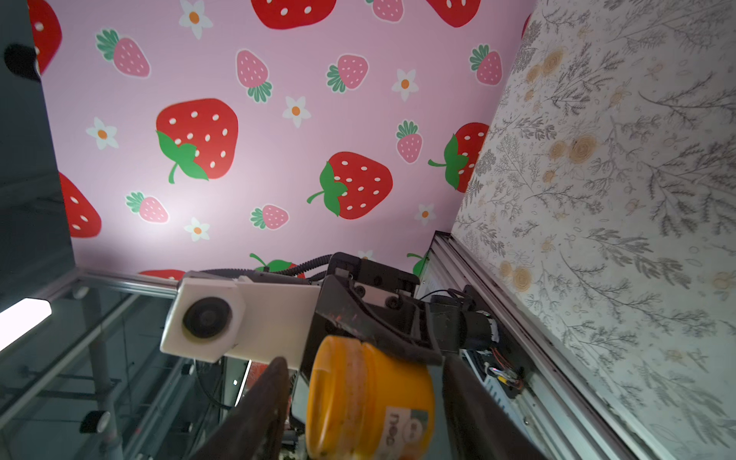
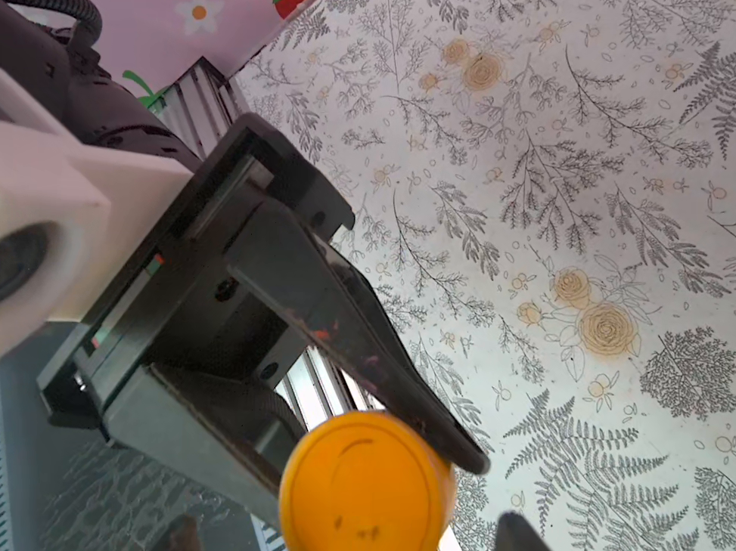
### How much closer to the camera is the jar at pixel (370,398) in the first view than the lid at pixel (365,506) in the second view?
0.9 in

